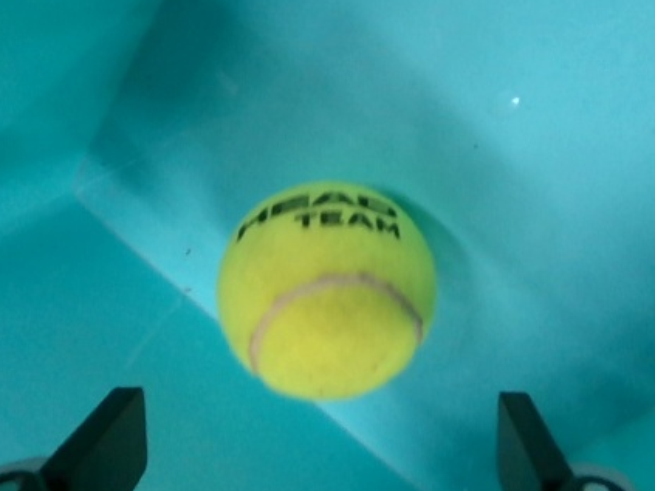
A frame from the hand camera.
How far into the scene is the ball at (327, 291), counting from the camera?
[A] 342mm [B] 162mm [C] 77mm [D] 36mm
Answer: B
As viewed from the wrist camera, by how much is the ball at (327, 291) above or below the gripper's line?
[A] 31mm down [B] 31mm up
Answer: B
